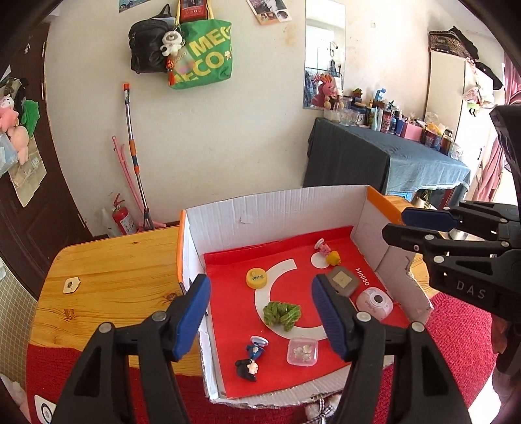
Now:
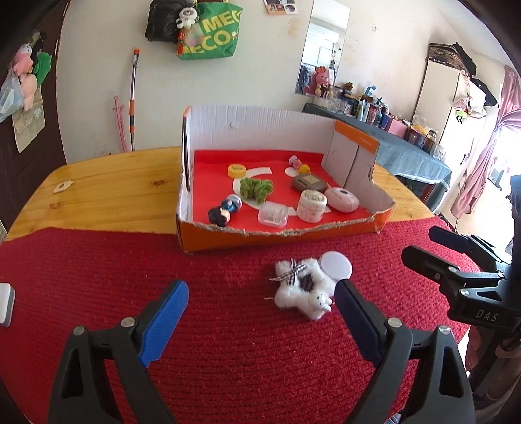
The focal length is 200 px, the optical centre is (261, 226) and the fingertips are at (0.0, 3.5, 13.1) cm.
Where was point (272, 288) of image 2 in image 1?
out of view
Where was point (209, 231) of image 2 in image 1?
[242, 406]
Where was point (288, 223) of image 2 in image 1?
[318, 360]
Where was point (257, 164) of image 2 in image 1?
[278, 257]
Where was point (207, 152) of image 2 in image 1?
[219, 254]
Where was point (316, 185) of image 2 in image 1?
[347, 289]
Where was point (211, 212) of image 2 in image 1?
[239, 367]
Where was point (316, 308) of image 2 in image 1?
out of view
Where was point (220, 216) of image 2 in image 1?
[248, 374]
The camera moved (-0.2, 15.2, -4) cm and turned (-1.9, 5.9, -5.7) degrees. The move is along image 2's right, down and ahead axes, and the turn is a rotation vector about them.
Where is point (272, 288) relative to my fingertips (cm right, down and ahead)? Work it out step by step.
Same point in image 1: out of view, so can't triangulate
Estimated depth: about 17.9 cm
Right of the camera: about 1.1 cm
Down from the camera: about 5.8 cm
From the fingertips = (right, down, depth) - fingertips = (1.1, 5.8, 17.9) - (0.0, 3.5, 13.1) = (1.1, 2.3, 4.8) cm
Between the fingers? no
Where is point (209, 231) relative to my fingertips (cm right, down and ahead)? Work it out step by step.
Same point in image 1: (242, 406)
Lens distortion: too large to triangulate
Estimated depth: about 16.7 cm
Right of the camera = (x - centre x) * depth / focal length = (209 - 261) * 16.7 / 200 = -4.3 cm
Down from the camera = (y - centre y) * depth / focal length = (231 - 226) * 16.7 / 200 = 0.4 cm
From the fingertips = (right, down, depth) - fingertips = (-4.3, 0.4, 16.7) - (0.0, 3.5, 13.1) = (-4.3, -3.1, 3.6) cm
Between the fingers? no
